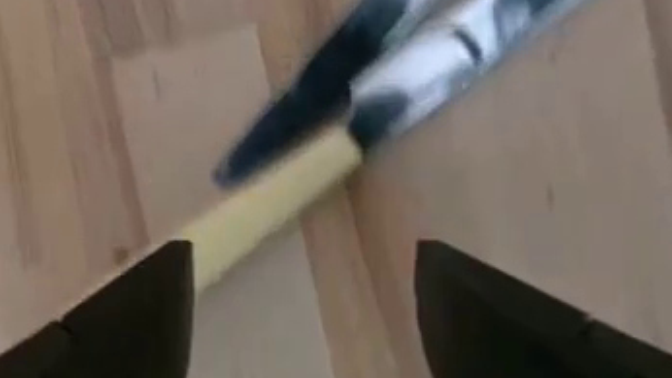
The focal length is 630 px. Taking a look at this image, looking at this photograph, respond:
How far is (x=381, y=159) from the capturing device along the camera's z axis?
0.548 feet

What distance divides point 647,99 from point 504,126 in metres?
0.034

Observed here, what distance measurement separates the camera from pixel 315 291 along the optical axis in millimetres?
173

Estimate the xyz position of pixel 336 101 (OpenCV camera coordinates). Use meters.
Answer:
(0.000, -0.023, 0.164)

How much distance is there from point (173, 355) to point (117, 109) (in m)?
0.098

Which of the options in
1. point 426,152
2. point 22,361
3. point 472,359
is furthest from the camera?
point 426,152

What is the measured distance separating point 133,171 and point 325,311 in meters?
0.065

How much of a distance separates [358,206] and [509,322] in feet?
0.307

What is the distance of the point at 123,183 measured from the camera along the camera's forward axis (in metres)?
0.170

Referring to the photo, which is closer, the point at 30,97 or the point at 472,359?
the point at 472,359

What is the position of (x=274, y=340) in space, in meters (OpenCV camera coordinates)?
(-0.017, 0.042, 0.175)

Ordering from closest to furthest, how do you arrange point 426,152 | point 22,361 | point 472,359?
point 22,361
point 472,359
point 426,152

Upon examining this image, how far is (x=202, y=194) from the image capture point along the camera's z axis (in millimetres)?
170

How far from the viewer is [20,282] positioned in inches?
6.88

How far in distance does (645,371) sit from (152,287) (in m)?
0.057

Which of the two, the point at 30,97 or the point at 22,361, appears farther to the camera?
the point at 30,97

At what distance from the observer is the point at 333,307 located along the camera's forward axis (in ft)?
0.568

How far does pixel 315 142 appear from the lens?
0.166 meters

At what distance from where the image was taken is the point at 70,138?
16.8 centimetres

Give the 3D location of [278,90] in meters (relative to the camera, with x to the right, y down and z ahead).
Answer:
(-0.015, -0.026, 0.165)

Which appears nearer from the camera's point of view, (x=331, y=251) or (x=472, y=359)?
(x=472, y=359)

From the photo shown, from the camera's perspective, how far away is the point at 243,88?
16.5 cm

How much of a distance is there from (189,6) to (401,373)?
0.373 ft
